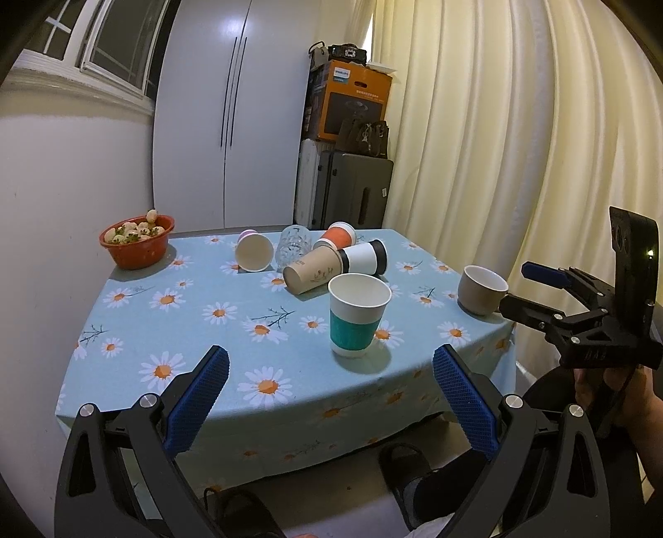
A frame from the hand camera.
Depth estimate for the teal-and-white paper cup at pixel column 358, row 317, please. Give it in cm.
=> Maybe 27.7 centimetres.
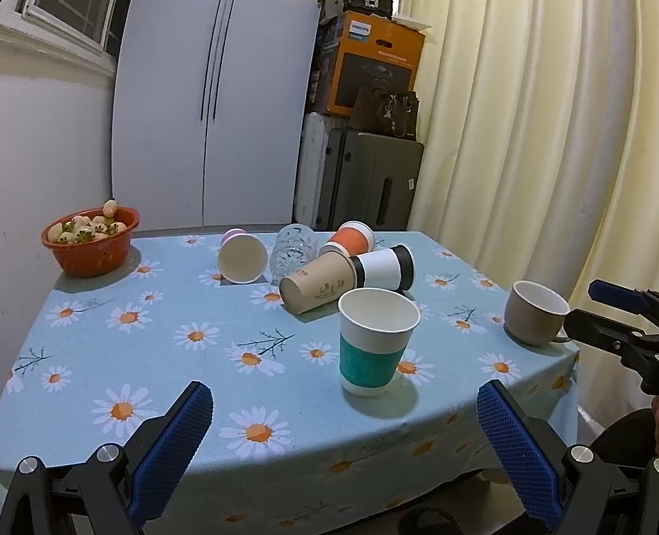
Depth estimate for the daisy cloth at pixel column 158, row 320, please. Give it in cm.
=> Maybe 37.5 centimetres.
